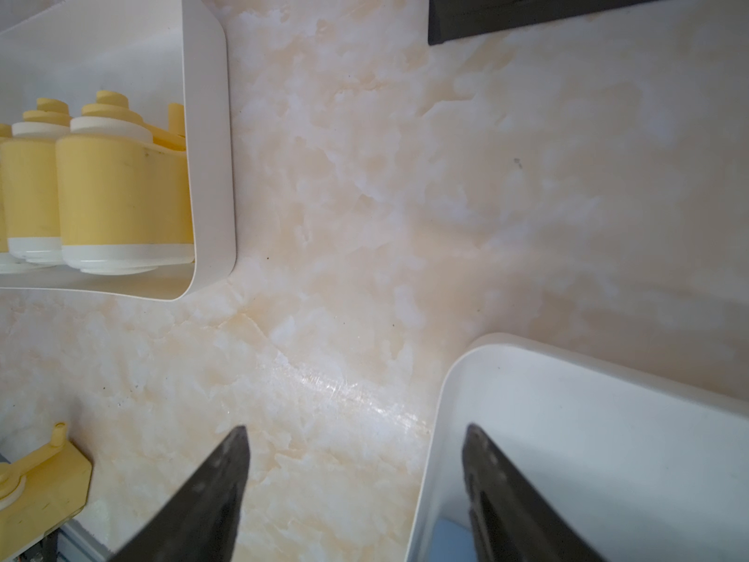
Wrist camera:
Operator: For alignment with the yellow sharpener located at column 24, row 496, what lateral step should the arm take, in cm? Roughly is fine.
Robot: left 28 cm
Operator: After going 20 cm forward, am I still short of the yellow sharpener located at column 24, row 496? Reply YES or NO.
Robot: NO
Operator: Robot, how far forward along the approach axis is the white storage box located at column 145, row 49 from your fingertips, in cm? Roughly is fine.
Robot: approximately 22 cm
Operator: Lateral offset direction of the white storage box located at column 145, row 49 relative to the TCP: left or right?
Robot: left
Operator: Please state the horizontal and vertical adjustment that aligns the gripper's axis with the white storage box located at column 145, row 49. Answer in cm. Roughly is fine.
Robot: left 16 cm / up 12 cm
